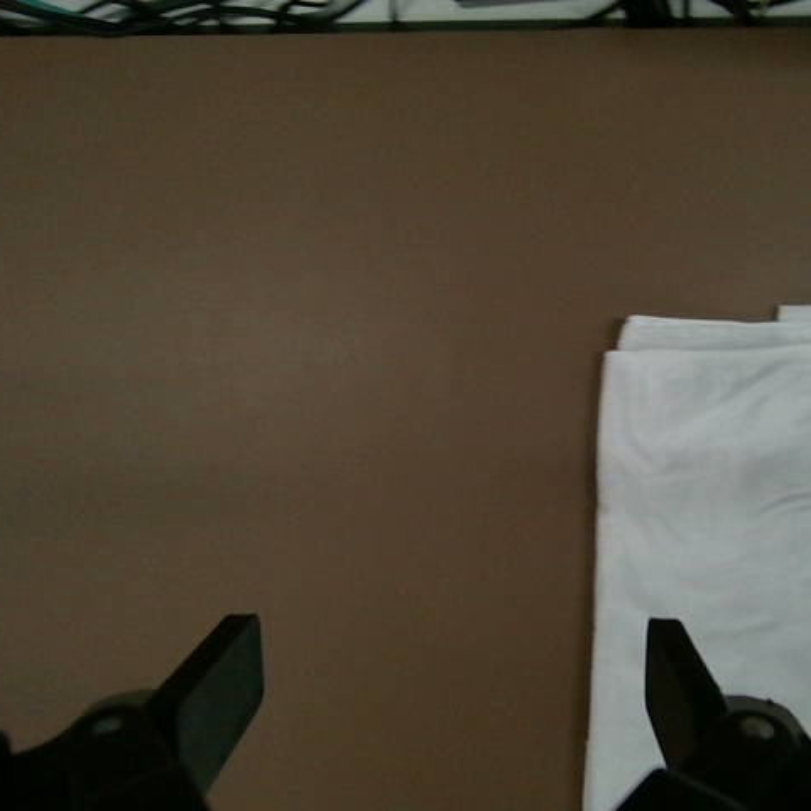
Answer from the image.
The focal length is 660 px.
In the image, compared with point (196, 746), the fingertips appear higher.
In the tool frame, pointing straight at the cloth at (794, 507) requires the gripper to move down.
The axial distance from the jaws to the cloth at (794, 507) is 32.5 centimetres.
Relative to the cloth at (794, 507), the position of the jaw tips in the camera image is lower.
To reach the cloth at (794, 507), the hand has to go right.
